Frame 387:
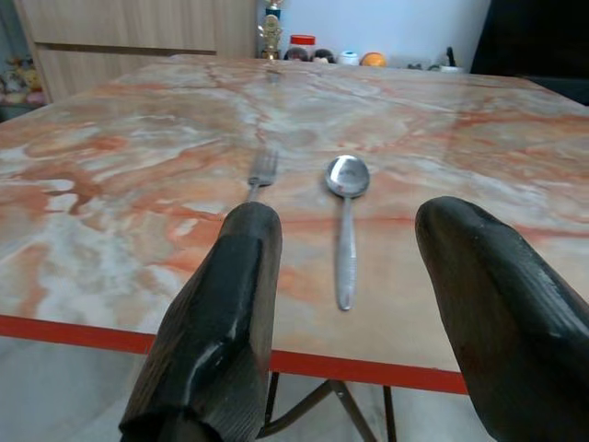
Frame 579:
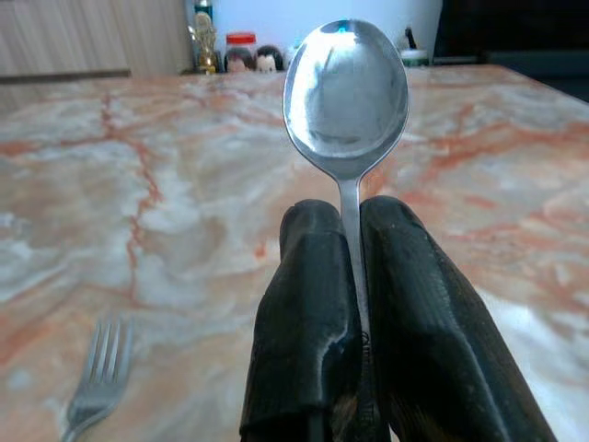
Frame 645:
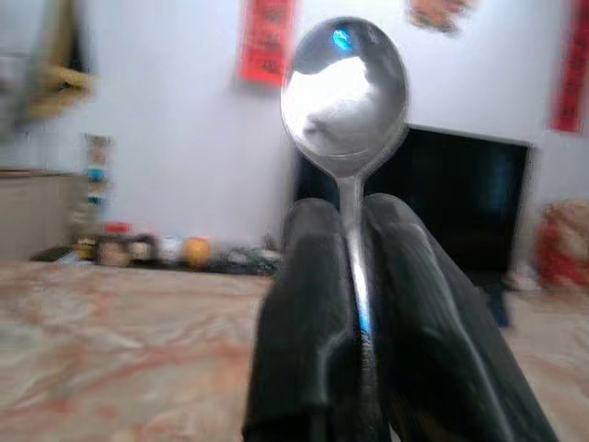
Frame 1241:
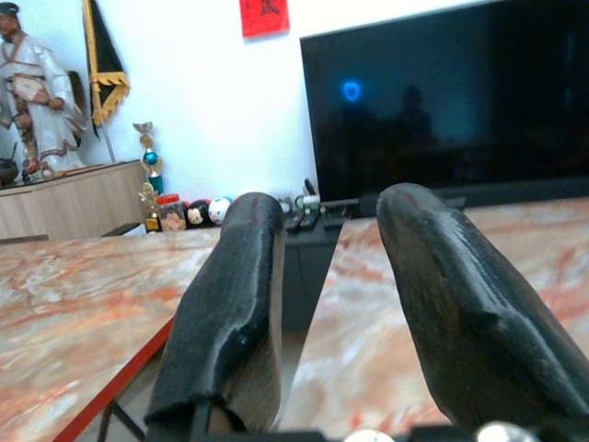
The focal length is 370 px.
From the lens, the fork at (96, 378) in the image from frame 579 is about 192 mm away.
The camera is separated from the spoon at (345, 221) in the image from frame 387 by 294 mm.
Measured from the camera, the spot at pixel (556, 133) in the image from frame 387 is 533 mm away.
